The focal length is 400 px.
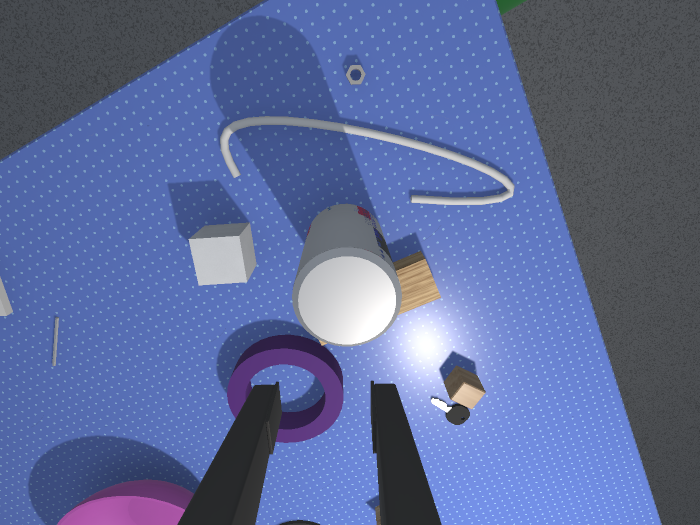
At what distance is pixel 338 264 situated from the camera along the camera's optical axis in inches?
8.96

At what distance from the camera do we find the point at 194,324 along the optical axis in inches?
14.84

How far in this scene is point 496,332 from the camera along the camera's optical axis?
1.270 ft

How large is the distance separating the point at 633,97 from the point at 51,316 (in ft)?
4.159

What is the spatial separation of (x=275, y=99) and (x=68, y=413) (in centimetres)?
37.7

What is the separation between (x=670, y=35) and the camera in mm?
959

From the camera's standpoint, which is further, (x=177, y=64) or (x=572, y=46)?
(x=572, y=46)

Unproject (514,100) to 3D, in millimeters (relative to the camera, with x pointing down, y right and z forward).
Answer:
(-127, 129, 313)

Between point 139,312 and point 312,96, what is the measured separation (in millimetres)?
249

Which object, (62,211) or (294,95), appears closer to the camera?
(294,95)

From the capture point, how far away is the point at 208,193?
0.333 meters

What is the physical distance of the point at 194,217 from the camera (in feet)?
1.116

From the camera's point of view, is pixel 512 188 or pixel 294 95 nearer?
pixel 294 95

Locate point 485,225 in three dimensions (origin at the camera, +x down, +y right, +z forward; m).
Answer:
(-0.032, 0.118, 0.348)

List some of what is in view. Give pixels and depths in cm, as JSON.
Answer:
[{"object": "can", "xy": [346, 278], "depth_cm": 23.1}, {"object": "nut", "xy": [357, 68], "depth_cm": 29.6}, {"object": "block", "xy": [223, 253], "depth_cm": 31.1}, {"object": "key", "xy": [453, 411], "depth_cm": 41.6}]

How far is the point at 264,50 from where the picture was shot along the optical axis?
0.297 metres

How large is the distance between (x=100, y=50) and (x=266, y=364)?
3.196 ft

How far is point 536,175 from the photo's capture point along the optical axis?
1.095ft
